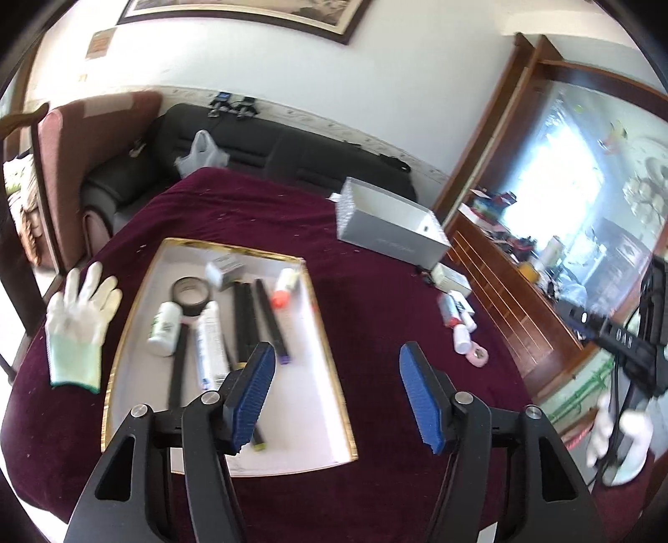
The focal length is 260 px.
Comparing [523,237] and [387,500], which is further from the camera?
[523,237]

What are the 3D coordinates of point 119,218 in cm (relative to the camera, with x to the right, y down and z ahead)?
(-100.2, -29.9, 84.8)

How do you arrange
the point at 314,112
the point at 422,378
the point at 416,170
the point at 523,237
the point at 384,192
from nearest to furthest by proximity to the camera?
the point at 422,378
the point at 384,192
the point at 523,237
the point at 314,112
the point at 416,170

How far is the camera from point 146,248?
0.329m

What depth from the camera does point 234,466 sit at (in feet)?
0.575

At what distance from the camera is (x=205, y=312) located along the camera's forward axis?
271 mm

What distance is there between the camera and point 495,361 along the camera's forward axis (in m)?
0.478

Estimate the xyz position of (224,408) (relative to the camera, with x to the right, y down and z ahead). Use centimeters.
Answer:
(-3.5, 3.9, 6.8)

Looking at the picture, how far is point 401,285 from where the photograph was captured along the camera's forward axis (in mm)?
562

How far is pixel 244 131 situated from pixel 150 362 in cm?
145.8

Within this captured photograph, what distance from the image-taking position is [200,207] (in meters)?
0.474

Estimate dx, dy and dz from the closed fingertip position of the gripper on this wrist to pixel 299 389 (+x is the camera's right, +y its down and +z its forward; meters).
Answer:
(-0.040, 0.087, 0.143)

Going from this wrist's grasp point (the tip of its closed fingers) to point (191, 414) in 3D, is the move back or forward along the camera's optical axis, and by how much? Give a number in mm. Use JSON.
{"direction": "back", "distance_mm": 68}

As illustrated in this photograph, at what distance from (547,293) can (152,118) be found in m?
2.389

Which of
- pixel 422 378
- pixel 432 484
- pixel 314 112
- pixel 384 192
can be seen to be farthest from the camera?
pixel 314 112

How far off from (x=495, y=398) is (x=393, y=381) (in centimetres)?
24.0

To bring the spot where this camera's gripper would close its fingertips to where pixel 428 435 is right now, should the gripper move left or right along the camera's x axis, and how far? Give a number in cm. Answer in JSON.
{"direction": "right", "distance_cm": 3.1}

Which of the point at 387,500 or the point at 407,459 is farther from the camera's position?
the point at 407,459

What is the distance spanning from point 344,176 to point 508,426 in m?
1.624

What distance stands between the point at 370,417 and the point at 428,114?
1.947 m

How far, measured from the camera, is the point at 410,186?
5.432ft

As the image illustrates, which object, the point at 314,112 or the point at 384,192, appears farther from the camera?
the point at 314,112

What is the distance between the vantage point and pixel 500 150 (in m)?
1.230

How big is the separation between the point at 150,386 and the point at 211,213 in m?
0.384

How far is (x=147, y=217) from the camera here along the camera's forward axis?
0.371 m

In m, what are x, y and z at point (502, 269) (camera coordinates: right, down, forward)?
(0.830, -0.066, 1.072)

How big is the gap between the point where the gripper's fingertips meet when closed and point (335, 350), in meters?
0.223
